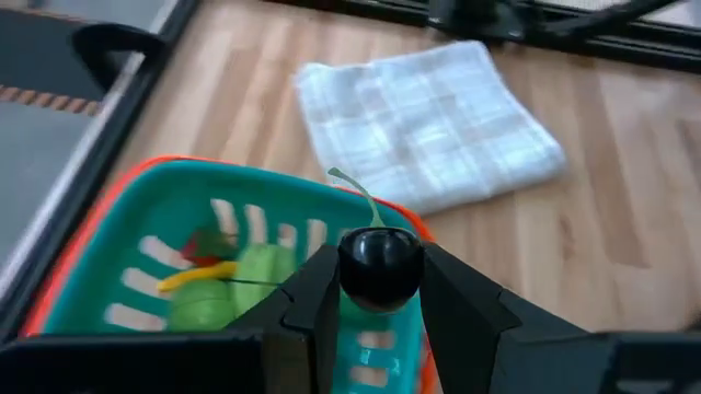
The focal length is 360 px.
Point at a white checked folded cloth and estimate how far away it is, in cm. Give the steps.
Pixel: (426, 120)
Edges: (313, 146), (530, 114)
Span in pixels = √((530 − 313)² + (146 − 114)²) = 219 px
Actual span ≈ 24.6 cm
Depth = focal length × actual span / span in pixels = 360 × 24.6 / 219 = 40.4 cm
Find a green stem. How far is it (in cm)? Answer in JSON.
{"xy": [376, 215], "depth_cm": 24.6}
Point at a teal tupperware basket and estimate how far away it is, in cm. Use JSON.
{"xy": [130, 236], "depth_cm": 25.5}
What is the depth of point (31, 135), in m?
1.35
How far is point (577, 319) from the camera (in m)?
0.32
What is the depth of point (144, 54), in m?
0.40
